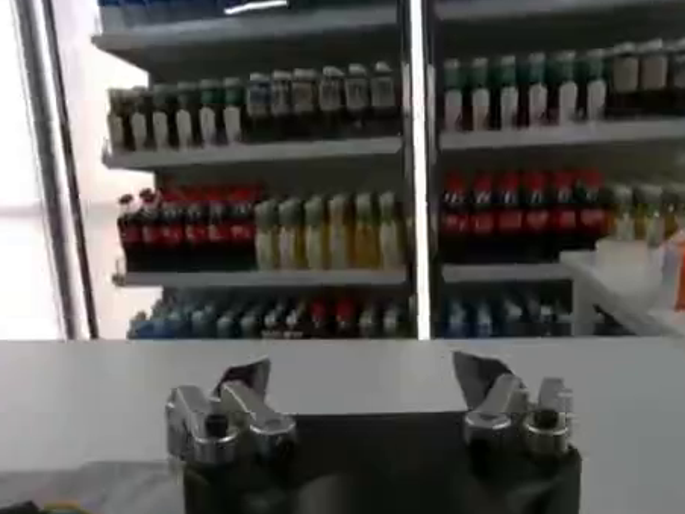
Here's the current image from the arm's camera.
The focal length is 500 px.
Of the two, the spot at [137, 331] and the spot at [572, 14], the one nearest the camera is the spot at [572, 14].
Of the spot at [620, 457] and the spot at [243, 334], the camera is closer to the spot at [620, 457].
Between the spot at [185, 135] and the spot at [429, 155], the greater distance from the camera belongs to the spot at [185, 135].
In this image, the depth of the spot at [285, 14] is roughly 4.6 feet.
